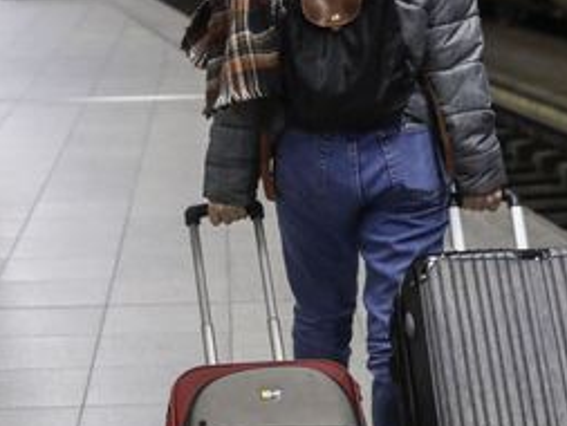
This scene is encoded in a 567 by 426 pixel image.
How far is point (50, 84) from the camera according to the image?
1169 centimetres

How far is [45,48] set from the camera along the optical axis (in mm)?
13720

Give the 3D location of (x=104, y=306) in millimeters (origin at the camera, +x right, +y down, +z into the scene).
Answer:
(-615, 319, 6046)

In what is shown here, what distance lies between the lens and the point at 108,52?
1336cm

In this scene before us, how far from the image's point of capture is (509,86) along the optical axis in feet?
38.8

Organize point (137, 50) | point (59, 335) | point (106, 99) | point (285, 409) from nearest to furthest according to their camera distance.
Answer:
1. point (285, 409)
2. point (59, 335)
3. point (106, 99)
4. point (137, 50)

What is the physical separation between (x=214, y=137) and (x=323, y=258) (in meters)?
0.33

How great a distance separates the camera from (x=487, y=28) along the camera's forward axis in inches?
654

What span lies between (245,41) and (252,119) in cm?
19

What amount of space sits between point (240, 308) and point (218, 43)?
8.51 ft

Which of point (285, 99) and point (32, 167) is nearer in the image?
point (285, 99)

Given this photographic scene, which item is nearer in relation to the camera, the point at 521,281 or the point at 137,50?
the point at 521,281

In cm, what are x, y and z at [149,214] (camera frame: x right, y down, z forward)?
(-58, 0, 754)

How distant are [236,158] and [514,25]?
13.3 metres

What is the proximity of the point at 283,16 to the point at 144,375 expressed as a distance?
211 cm

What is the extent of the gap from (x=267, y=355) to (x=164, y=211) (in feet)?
7.58

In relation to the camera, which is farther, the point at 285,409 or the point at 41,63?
the point at 41,63

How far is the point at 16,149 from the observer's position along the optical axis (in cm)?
926

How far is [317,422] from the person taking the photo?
3.14 m

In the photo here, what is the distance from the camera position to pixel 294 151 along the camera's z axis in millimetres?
3456

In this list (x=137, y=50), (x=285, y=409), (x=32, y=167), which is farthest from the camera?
(x=137, y=50)

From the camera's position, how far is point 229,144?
347 cm

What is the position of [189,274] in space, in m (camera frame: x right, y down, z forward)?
(-0.35, 0.23, 6.46)
